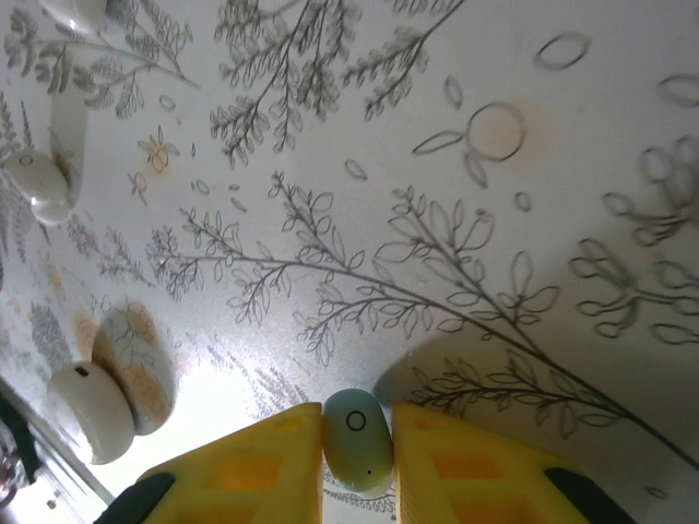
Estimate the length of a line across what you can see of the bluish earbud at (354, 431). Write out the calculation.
Real span ≈ 2.1 cm
Edge pixels: (346, 388), (367, 492)
Span in the image = √((367 - 346)² + (492 - 388)²) = 106 px
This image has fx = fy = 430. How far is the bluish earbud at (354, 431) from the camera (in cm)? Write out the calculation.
Depth = focal length · real span / span in the image = 430 · 2.1 / 106 = 8.5 cm
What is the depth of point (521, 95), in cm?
6.3
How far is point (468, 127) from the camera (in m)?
0.069
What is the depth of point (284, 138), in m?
0.092
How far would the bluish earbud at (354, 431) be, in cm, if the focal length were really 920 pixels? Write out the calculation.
Depth = focal length · real span / span in the image = 920 · 2.1 / 106 = 18.2 cm
